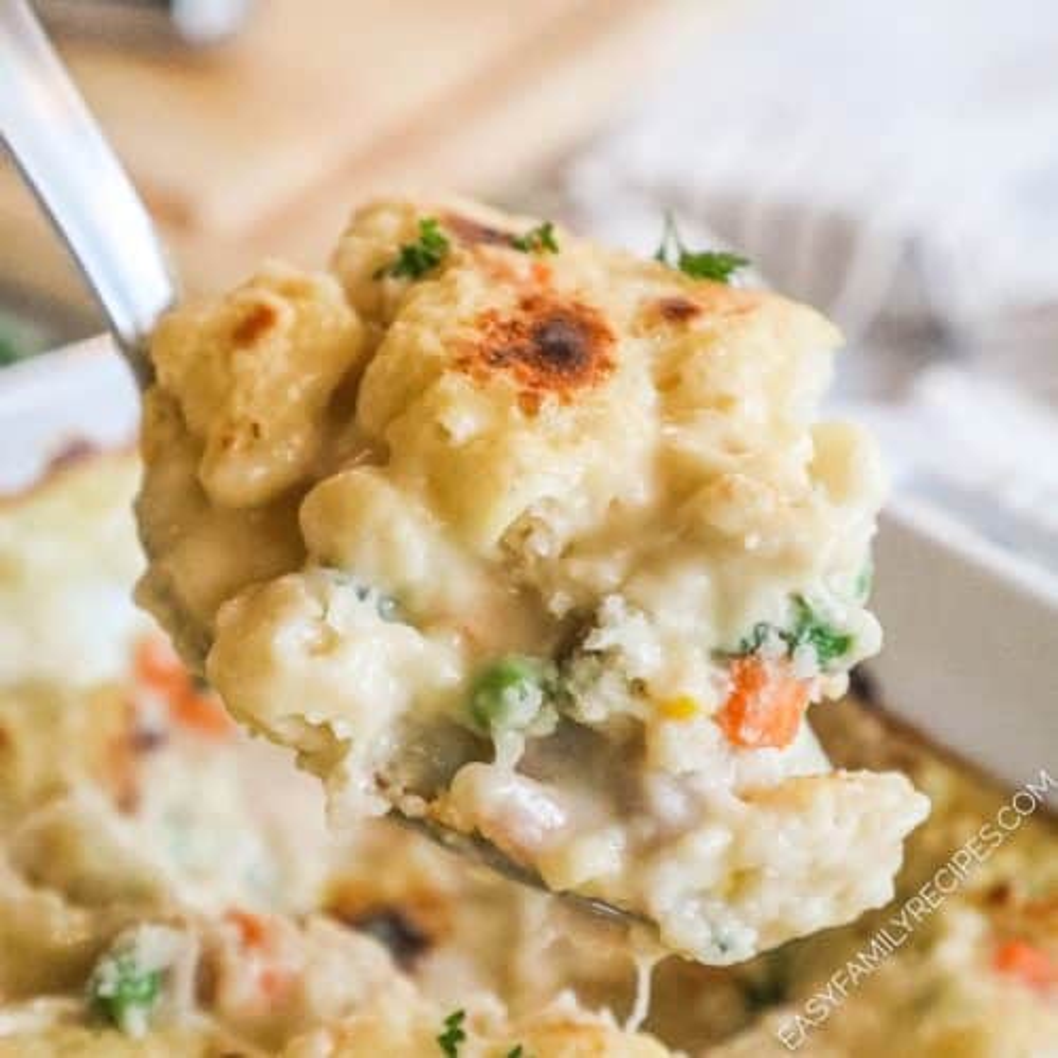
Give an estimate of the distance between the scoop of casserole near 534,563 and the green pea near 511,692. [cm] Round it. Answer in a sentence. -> Measured in 3D, the distance from the scoop of casserole near 534,563 to the green pea near 511,692 is 1 cm.
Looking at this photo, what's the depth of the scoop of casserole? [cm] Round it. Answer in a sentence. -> The scoop of casserole sits 24 cm from the camera.
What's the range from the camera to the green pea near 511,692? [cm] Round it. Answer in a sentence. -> The scene depth at the green pea near 511,692 is 24 cm.
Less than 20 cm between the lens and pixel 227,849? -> no
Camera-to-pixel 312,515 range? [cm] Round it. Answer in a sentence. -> The distance between the lens and pixel 312,515 is 24 cm.
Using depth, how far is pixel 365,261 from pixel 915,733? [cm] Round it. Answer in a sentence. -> The Euclidean distance from pixel 365,261 to pixel 915,733 measures 9 cm.
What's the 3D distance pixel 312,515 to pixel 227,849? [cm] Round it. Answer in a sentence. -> Measured in 3D, the distance from pixel 312,515 to pixel 227,849 is 9 cm.
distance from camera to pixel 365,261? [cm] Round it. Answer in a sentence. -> Relative to the camera, pixel 365,261 sits at a depth of 27 cm.
